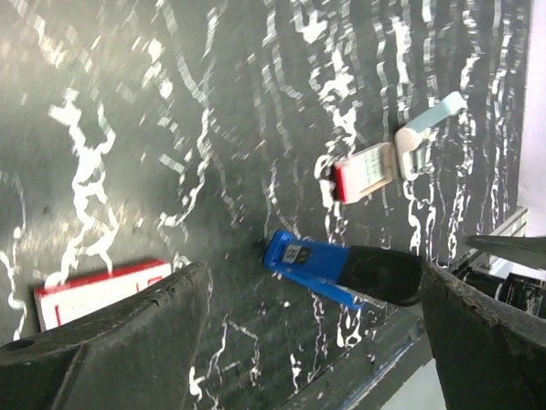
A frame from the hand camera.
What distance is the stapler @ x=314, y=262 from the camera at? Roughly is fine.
26 cm.

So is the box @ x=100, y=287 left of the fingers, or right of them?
Left.

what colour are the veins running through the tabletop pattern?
white

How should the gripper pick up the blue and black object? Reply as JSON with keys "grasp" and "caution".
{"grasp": "close the fingers across its narrow sides, near the middle", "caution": "don't press its two arms together while lifting"}

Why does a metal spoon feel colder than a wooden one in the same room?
Metal conducts heat away from your hand faster than wood does.

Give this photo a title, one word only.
Stationery

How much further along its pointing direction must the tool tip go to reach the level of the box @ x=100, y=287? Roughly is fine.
3 cm.

